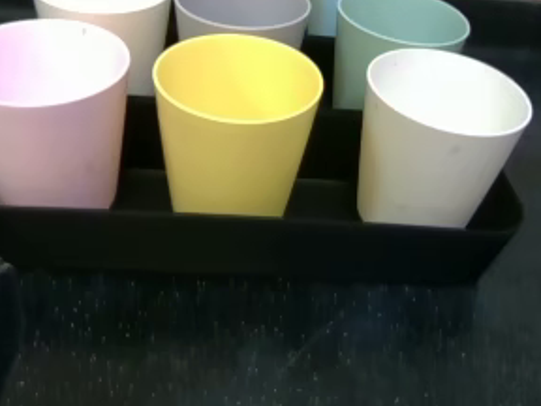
**Question:** Someone faces the lens and wants the pale green cup at 395,17. Starting from the yellow cup at 237,81, which way should they reach, their left or right?
**Answer:** left

**Question:** Tapping the yellow cup at 237,81 on its left side as the camera sees it: will that move the yellow cup at 237,81 away from the pale green cup at 395,17?
**Answer:** no

**Question:** If y coordinates were measured upward from the bottom edge of the photo, which of the pale green cup at 395,17 or the yellow cup at 237,81 would have the larger y?
**Answer:** the pale green cup

